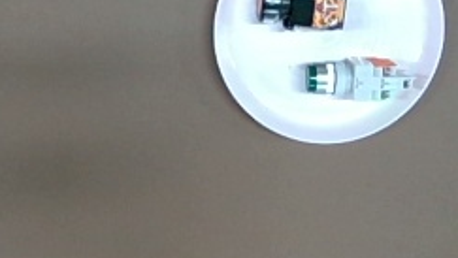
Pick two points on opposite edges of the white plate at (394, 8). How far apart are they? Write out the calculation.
Actual span ≈ 18.6 cm
Edge pixels: (213, 30), (443, 30)
Span in the image = 443 - 213 = 230 px
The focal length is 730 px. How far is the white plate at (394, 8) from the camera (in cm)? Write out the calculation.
Depth = focal length * actual span / span in the image = 730 * 18.6 / 230 = 59.0 cm
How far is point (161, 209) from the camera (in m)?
0.637
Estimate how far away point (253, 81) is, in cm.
60.8
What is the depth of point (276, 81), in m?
0.609
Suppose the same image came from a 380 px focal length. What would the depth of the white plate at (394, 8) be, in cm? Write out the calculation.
Depth = focal length * actual span / span in the image = 380 * 18.6 / 230 = 30.7 cm
